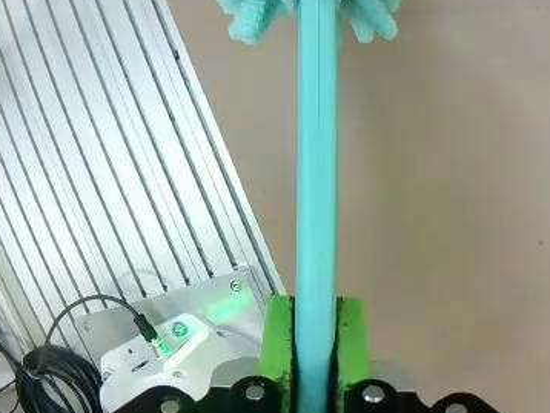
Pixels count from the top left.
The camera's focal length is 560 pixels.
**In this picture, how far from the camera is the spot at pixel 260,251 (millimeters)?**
The spot at pixel 260,251 sits about 544 mm away.

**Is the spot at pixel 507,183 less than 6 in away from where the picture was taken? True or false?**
False.

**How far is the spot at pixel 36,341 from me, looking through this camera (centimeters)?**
68.0 cm from the camera.

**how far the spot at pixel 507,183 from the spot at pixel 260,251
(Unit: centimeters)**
Looks like 27.6 cm.

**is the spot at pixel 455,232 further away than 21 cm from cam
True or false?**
True.

